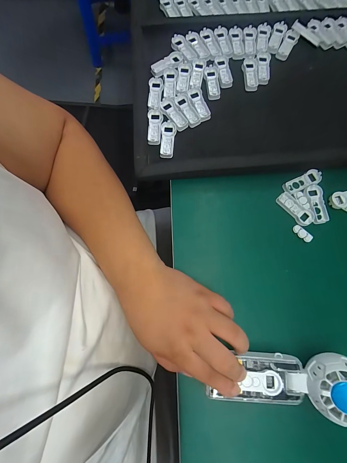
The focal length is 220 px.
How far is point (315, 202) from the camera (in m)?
0.307
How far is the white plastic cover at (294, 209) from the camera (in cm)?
30.9
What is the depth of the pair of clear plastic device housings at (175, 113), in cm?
33.1
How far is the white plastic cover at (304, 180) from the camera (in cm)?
31.7
